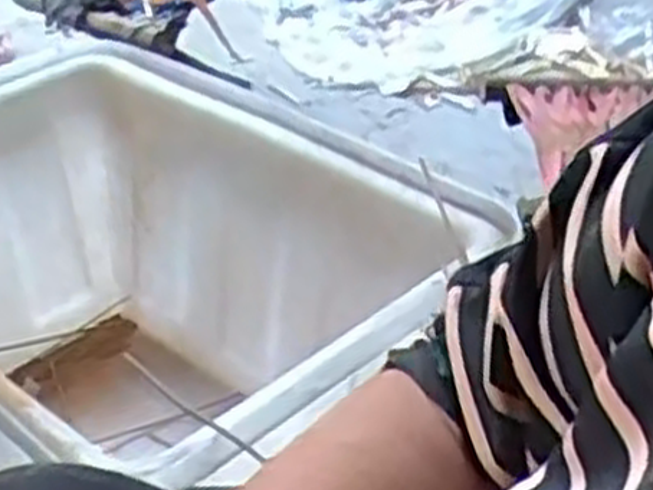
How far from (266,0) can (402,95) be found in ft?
1.116

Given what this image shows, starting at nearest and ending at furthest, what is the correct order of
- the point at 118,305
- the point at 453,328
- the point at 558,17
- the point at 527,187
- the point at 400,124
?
the point at 453,328
the point at 118,305
the point at 527,187
the point at 400,124
the point at 558,17

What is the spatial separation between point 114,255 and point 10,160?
0.531ft

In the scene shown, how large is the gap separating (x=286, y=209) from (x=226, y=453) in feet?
1.309

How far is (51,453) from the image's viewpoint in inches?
28.20

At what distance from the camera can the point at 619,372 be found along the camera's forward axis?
0.802 ft

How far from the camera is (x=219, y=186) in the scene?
1117 millimetres

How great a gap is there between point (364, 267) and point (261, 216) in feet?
0.435

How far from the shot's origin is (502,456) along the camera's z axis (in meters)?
0.321

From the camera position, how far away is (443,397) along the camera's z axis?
0.347 m

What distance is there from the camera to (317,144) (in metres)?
1.014

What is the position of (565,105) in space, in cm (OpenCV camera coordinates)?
(21.5, -12.6, 105.6)

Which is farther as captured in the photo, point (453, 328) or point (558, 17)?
point (558, 17)

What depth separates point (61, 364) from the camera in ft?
3.892

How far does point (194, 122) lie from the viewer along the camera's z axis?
111.8 cm

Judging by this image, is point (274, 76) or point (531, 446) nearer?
point (531, 446)

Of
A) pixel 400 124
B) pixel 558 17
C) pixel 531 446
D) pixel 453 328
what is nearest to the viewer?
pixel 531 446

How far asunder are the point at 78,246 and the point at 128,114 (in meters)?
0.154

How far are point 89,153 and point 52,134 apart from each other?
4.8 centimetres

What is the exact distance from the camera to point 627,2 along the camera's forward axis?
1975mm

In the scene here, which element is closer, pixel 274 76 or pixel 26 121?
pixel 26 121

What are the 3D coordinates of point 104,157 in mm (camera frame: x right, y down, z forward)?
(-237, -94, 1192)

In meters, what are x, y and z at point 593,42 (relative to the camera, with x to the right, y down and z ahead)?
(0.427, -0.326, 1.889)
